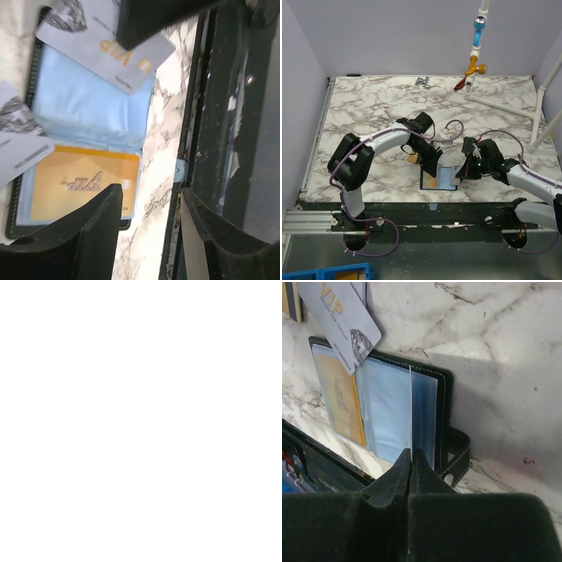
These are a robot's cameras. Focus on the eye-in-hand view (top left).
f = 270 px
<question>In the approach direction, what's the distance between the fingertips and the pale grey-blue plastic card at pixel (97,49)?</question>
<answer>About 10 centimetres, forward only.</answer>
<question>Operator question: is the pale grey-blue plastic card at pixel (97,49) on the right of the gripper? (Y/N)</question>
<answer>N.</answer>
